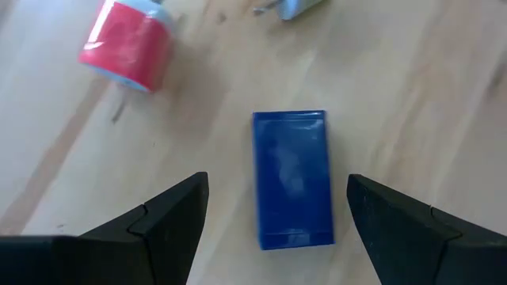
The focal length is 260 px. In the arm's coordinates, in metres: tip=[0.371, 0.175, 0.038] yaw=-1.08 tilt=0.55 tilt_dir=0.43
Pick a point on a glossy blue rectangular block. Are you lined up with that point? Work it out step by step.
Glossy blue rectangular block: pixel (295, 214)
Where the gripper would land: (277, 189)
Error right in the picture ≈ 0.008 m
Error up in the picture ≈ -0.011 m
Picture right, in the arm's axes = (cos(yaw), sin(yaw)) = (cos(-1.08), sin(-1.08)) = (0.471, -0.882)
Picture up, in the arm's axes = (-sin(yaw), cos(yaw)) = (0.882, 0.471)
Move = error right × picture right + error up × picture up = 0.008 × (0.471, -0.882) + (-0.011) × (0.882, 0.471) = (-0.006, -0.012) m
New position = tip + move = (0.371, 0.175) + (-0.006, -0.012) = (0.365, 0.163) m
Length of the move = √((-0.006)² + (-0.012)²) = 0.013 m
Lined up (within 0.02 m)? 0.013 < 0.02, so yes
